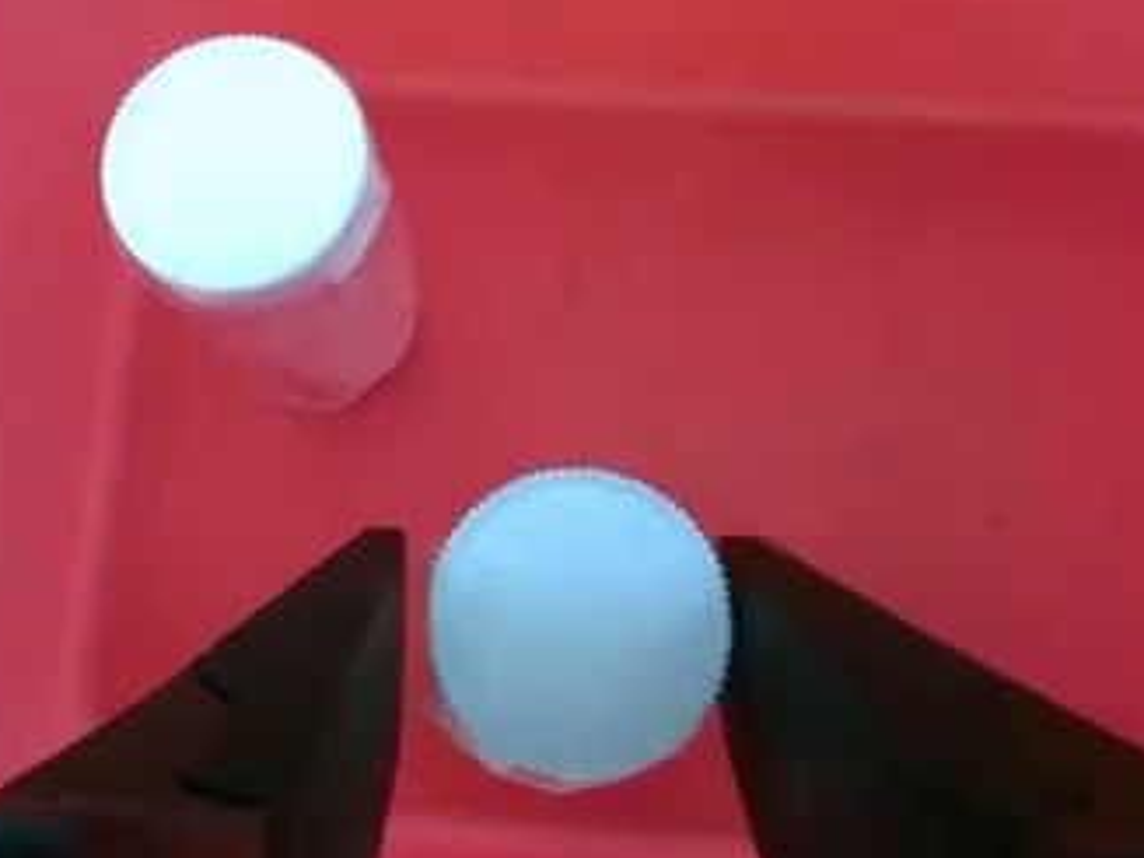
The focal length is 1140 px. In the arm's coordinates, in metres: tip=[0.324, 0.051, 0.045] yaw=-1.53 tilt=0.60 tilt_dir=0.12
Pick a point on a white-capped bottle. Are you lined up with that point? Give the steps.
White-capped bottle: pixel (578, 625)
Going straight down, the gripper lands at: (566, 590)
Gap right in the picture ~ 0.001 m
Gap up in the picture ~ -0.004 m
Picture right, in the arm's axes = (cos(yaw), sin(yaw)) = (cos(-1.53), sin(-1.53)) = (0.041, -0.999)
Picture up, in the arm's axes = (-sin(yaw), cos(yaw)) = (0.999, 0.041)
Move = gap right * picture right + gap up * picture up = 0.001 * (0.041, -0.999) + (-0.004) * (0.999, 0.041) = (-0.004, -0.001) m
Target = tip + move = (0.324, 0.051) + (-0.004, -0.001) = (0.320, 0.050) m
Distance to move = sqrt((-0.004)**2 + (-0.001)**2) = 0.004 m
Lined up (within 0.02 m)? 0.004 < 0.02, so yes
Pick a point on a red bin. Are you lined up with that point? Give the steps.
Red bin: pixel (1012, 309)
Going straight down, the gripper lands at: (566, 590)
Gap right in the picture ~ 0.068 m
Gap up in the picture ~ 0.044 m
Picture right, in the arm's axes = (cos(yaw), sin(yaw)) = (cos(-1.53), sin(-1.53)) = (0.041, -0.999)
Picture up, in the arm's axes = (-sin(yaw), cos(yaw)) = (0.999, 0.041)
Move = gap right * picture right + gap up * picture up = 0.068 * (0.041, -0.999) + 0.044 * (0.999, 0.041) = (0.047, -0.066) m
Target = tip + move = (0.324, 0.051) + (0.047, -0.066) = (0.371, -0.015) m
Distance to move = sqrt(0.047**2 + (-0.066)**2) = 0.081 m
Lined up (within 0.02 m)? 0.081 >= 0.02, so no
